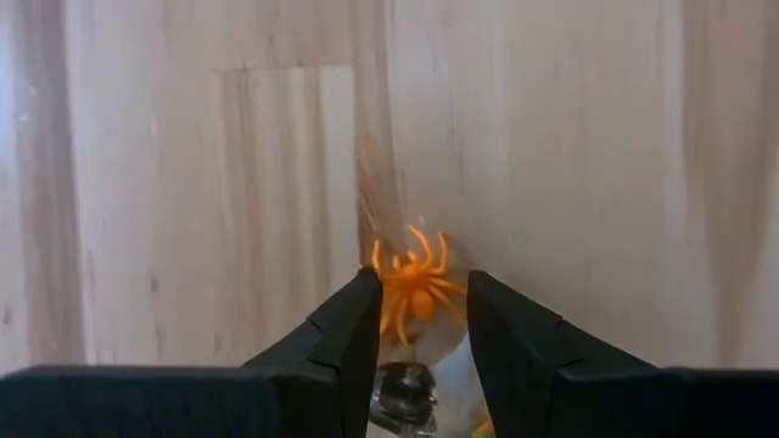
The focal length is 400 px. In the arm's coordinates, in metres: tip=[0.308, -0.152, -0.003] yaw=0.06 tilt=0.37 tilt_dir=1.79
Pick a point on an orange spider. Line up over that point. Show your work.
Orange spider: at (415, 284)
Spot straight below the gripper: (427, 287)
Gap right in the image ≈ -0.004 m
Gap up in the image ≈ 0.001 m
Image right, in the arm's axes = (cos(yaw), sin(yaw)) = (cos(0.06), sin(0.06)) = (0.998, 0.060)
Image up, in the arm's axes = (-sin(yaw), cos(yaw)) = (-0.060, 0.998)
Move = gap right × image right + gap up × image up = -0.004 × (0.998, 0.060) + 0.001 × (-0.060, 0.998) = (-0.004, 0.001) m
New position = tip + move = (0.308, -0.152) + (-0.004, 0.001) = (0.304, -0.151) m
Length of the move = √((-0.004)² + 0.001²) = 0.004 m
Lined up before moving (within 0.02 m)? 0.004 < 0.02, so yes
